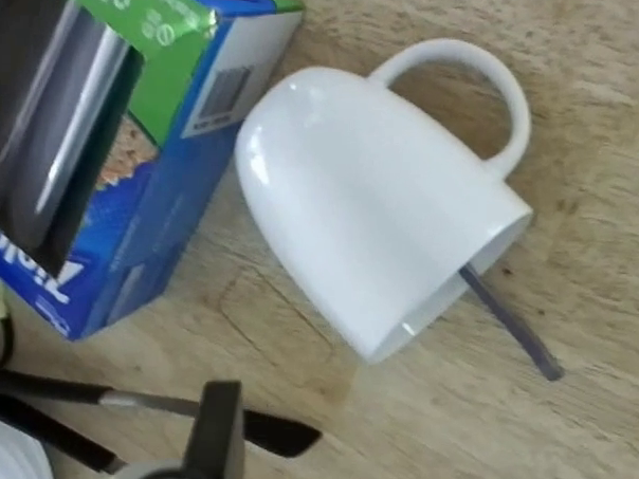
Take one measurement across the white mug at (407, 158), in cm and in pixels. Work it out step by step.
Real size ~ 12.7 cm
Edge pixels: (282, 263), (511, 73)
Apparent size = sqrt((511 - 282)**2 + (263 - 73)**2) = 298 px
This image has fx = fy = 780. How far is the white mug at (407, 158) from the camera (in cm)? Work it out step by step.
Distance = focal length * real size / apparent size = 780 * 12.7 / 298 = 33.2 cm
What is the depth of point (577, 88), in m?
0.330
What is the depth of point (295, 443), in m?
0.459
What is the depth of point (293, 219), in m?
0.320
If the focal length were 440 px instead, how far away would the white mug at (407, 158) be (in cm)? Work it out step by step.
Distance = focal length * real size / apparent size = 440 * 12.7 / 298 = 18.8 cm
